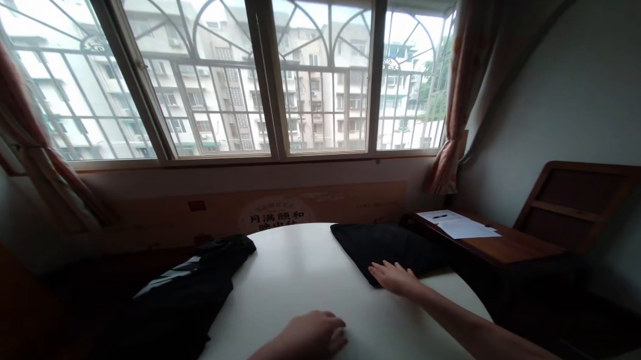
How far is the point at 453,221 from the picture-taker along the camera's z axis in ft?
4.471

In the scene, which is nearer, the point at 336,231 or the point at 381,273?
the point at 381,273

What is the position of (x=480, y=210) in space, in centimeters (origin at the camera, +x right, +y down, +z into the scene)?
(125.2, 31.6, 147.3)

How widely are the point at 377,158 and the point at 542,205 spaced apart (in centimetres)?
111.7

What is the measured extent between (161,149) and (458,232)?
1996 mm

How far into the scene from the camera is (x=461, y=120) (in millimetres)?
1540

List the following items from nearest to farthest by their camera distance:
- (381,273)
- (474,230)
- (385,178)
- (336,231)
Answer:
(381,273) < (336,231) < (474,230) < (385,178)

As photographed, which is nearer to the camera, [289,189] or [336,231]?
[336,231]

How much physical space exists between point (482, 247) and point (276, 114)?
1638 millimetres

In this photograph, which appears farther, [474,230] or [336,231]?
[474,230]

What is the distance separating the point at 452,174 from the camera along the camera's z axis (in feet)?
5.398

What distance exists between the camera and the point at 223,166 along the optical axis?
1430 millimetres

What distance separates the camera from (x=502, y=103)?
136.9 cm

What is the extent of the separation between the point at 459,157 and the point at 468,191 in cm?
37.9

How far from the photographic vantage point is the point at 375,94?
4.813 feet

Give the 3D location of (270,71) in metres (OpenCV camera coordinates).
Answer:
(-0.303, -0.879, 1.314)

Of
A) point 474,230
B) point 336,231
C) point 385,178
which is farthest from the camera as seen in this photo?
point 385,178

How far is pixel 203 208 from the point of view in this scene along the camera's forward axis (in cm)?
145.3

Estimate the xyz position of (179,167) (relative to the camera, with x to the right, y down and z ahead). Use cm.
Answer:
(-94.0, -10.3, 135.2)

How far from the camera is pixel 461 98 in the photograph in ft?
4.873

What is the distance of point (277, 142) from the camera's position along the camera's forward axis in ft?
4.696

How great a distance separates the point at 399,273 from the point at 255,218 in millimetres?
1343

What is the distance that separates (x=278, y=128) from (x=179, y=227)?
1198 millimetres
